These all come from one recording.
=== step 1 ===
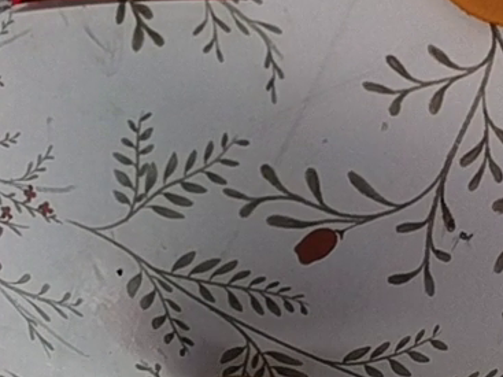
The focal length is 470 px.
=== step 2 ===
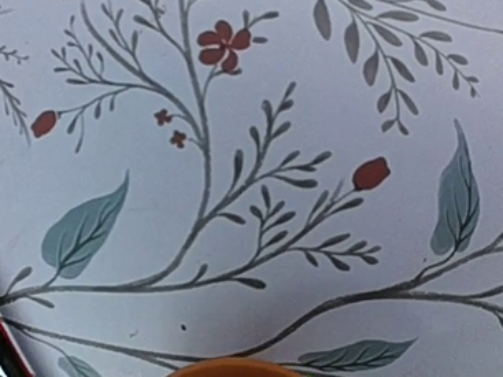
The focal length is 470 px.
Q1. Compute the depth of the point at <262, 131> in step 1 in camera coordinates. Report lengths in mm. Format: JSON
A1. {"value_mm": 111}

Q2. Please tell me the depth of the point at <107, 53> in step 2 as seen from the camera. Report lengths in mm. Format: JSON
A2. {"value_mm": 113}

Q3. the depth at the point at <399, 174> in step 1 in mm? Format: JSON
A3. {"value_mm": 110}

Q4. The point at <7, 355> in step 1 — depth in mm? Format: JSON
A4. {"value_mm": 124}

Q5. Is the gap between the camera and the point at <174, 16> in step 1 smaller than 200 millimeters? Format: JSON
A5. {"value": true}

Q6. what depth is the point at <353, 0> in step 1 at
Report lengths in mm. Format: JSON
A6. {"value_mm": 106}

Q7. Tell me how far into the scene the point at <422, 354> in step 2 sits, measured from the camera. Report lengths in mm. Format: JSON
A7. {"value_mm": 112}

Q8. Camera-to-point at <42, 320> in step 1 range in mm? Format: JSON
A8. {"value_mm": 122}

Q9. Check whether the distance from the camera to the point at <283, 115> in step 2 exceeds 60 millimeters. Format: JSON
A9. {"value": true}

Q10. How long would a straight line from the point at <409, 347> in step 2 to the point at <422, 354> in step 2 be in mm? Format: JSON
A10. {"value_mm": 5}

